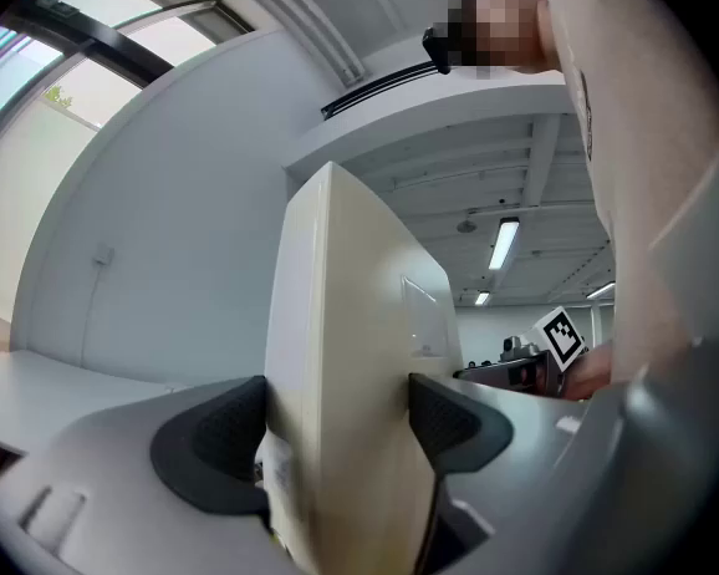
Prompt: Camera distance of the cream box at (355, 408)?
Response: Approximately 66 mm.

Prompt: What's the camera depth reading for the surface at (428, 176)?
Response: Approximately 1666 mm.

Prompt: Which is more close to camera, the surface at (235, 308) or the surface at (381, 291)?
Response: The surface at (381, 291).

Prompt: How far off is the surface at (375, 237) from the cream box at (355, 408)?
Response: Approximately 83 mm.

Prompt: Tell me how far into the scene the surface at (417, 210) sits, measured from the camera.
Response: Approximately 2190 mm.

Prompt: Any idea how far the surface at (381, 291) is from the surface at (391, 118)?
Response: Approximately 1395 mm.

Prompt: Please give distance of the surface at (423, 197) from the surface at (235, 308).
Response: Approximately 2088 mm.

